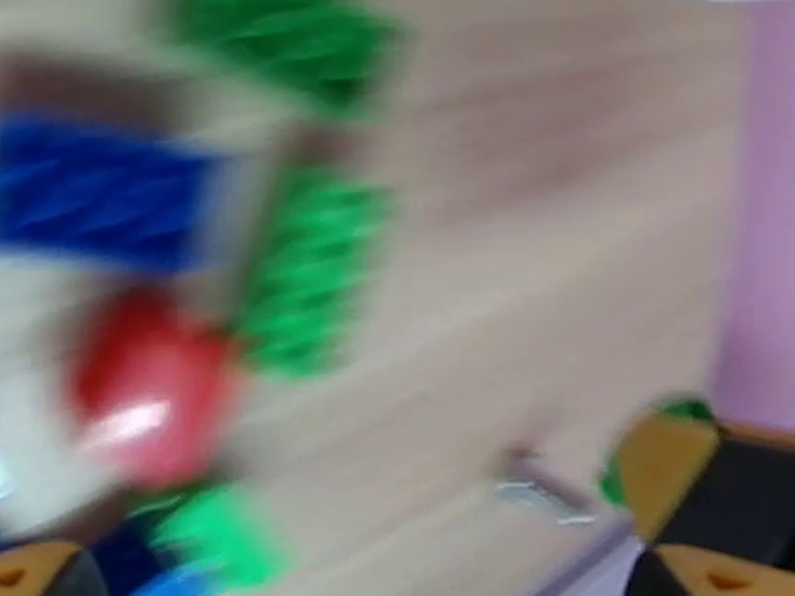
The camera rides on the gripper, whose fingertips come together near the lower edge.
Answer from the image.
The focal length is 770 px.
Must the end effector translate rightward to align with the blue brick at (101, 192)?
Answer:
No.
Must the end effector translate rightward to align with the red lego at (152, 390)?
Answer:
No.
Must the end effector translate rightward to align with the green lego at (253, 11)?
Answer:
No.
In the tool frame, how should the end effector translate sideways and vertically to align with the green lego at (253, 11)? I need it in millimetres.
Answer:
Left: 29 millimetres / up: 43 millimetres.
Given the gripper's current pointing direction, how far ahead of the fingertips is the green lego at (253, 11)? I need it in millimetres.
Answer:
About 136 millimetres.
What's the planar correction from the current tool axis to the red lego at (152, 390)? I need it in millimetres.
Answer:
Left: 54 millimetres / down: 40 millimetres.
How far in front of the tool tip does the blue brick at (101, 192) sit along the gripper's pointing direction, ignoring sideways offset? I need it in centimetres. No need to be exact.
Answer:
About 10 centimetres.
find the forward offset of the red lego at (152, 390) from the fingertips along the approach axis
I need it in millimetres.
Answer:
About 88 millimetres.
